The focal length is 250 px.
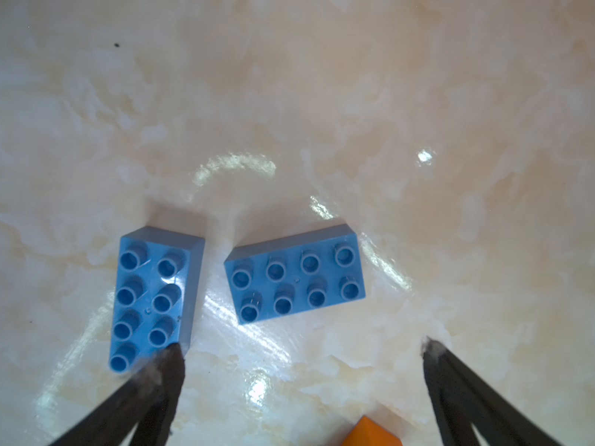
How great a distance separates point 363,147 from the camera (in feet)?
0.434

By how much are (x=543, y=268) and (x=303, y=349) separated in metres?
0.150

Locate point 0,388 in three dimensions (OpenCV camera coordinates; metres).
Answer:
(-0.169, 0.088, 0.144)

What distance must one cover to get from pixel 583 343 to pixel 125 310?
27.0cm

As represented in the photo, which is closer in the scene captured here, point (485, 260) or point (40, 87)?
point (40, 87)

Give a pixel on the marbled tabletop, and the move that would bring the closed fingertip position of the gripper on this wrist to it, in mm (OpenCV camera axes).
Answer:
(445, 115), offset (78, -103, 36)

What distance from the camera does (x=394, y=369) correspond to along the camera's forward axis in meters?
0.155

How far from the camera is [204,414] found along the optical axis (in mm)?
154

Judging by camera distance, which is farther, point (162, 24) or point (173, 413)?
point (162, 24)

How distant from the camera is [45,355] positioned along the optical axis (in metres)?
0.142

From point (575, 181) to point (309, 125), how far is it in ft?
0.508

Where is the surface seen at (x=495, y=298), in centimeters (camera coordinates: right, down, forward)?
(11.9, 4.2, 15.1)

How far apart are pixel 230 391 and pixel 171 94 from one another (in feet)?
0.518

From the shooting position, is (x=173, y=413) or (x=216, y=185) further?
(x=216, y=185)

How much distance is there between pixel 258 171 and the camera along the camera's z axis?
0.132 metres

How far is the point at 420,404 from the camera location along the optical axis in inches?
6.31

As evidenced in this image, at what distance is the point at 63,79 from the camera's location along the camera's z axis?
12.0cm

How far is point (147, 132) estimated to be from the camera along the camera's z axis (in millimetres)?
126
